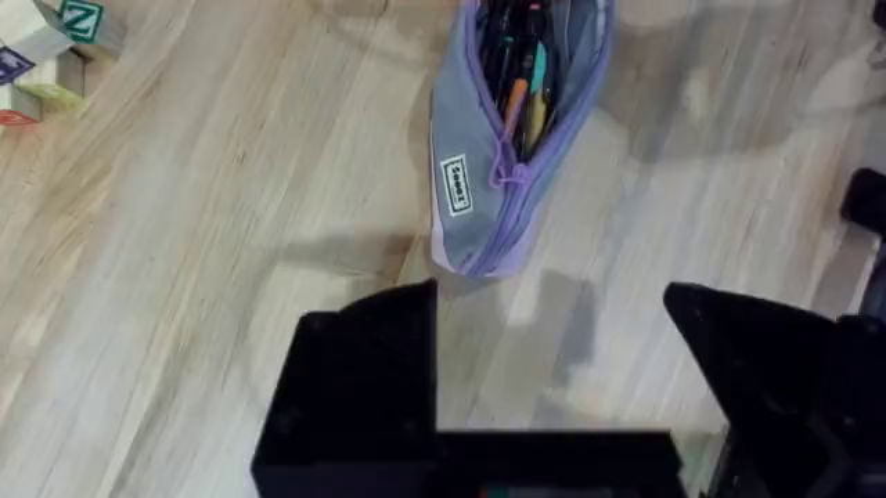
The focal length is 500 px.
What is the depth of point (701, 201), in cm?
40.9
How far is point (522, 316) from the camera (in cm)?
39.6
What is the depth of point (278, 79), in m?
0.396
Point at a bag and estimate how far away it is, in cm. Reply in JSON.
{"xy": [487, 187], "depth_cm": 32.6}
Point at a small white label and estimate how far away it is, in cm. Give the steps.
Position in the image: (460, 198)
Opposite edges: (452, 158), (463, 214)
Size in pixels = sqrt((463 - 452)^2 + (214 - 158)^2) = 57 px
True size: about 3.9 cm
Distance = focal length * true size / size in pixels = 500 * 3.9 / 57 = 34.2 cm
